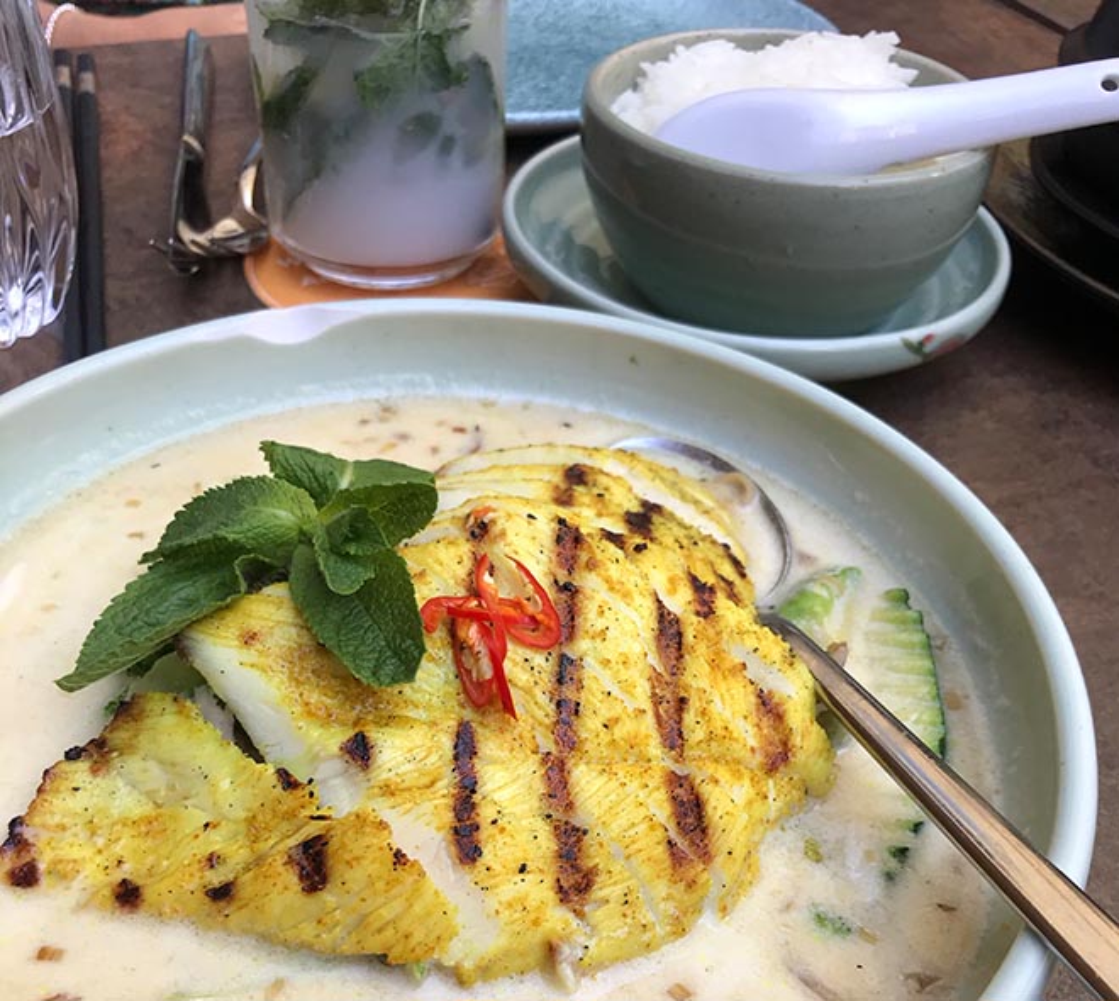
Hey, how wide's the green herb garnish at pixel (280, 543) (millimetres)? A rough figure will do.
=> 51 millimetres
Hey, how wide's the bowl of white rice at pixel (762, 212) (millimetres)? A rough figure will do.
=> 106 millimetres
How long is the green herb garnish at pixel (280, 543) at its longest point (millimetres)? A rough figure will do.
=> 84 millimetres
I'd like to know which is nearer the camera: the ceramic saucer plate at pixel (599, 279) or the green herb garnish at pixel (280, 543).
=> the green herb garnish
